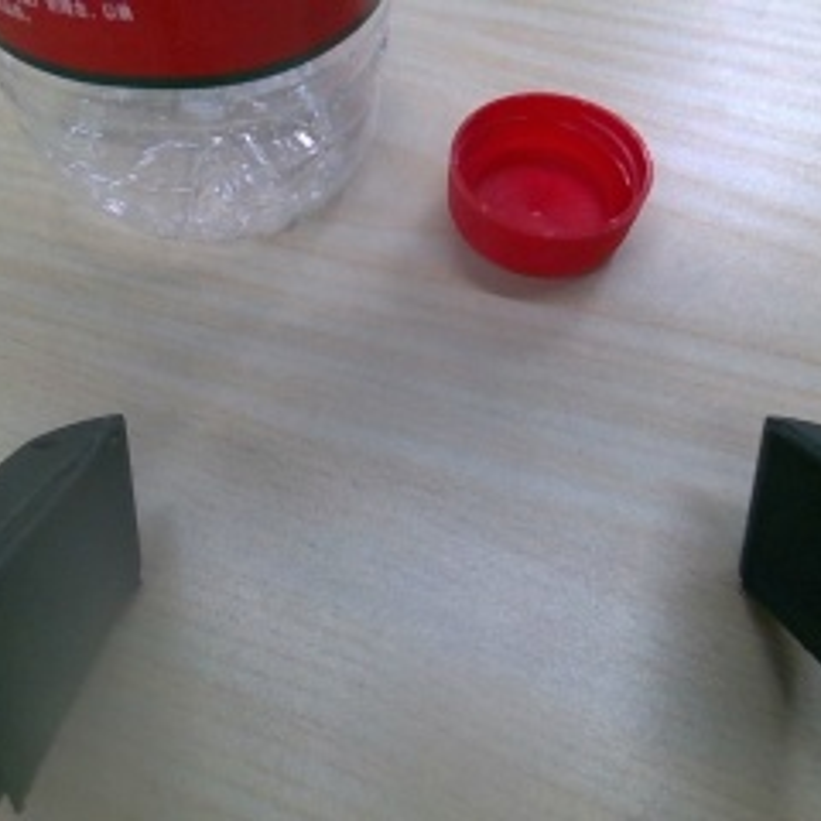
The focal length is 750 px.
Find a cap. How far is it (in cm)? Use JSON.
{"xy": [549, 186], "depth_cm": 13.3}
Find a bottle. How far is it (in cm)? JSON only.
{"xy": [179, 118], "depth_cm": 10.3}
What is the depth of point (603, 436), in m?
0.113
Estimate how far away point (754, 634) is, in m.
0.099
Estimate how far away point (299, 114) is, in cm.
11.0
